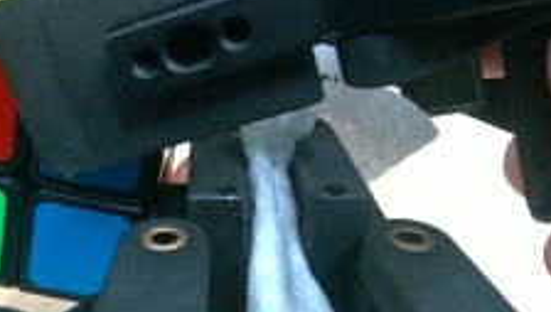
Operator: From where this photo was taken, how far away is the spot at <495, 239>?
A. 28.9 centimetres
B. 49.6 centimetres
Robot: A.
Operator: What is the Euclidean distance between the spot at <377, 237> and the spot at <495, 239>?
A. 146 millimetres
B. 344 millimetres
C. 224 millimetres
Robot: C.
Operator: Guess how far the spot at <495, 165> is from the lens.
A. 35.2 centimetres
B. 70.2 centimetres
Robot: A.
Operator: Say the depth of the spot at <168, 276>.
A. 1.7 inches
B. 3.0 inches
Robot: B.
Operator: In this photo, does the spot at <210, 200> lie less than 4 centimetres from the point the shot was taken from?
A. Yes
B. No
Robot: B.
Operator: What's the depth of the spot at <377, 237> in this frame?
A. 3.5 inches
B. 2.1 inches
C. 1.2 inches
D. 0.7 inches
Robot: A.
